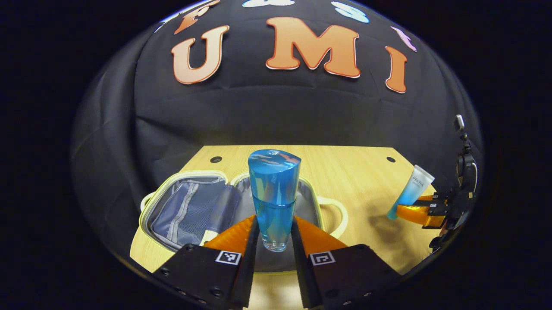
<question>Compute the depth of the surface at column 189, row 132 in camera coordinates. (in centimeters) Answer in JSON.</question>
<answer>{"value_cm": 63.8}</answer>
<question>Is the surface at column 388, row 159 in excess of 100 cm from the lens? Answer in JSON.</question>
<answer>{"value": false}</answer>
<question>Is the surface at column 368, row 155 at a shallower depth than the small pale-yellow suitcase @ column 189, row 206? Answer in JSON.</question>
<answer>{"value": false}</answer>
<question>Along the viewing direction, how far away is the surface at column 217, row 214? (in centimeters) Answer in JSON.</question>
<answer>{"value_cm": 27.5}</answer>
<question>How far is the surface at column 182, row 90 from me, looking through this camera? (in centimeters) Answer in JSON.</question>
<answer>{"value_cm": 47.7}</answer>
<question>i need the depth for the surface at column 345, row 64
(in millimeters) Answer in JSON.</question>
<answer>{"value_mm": 381}</answer>
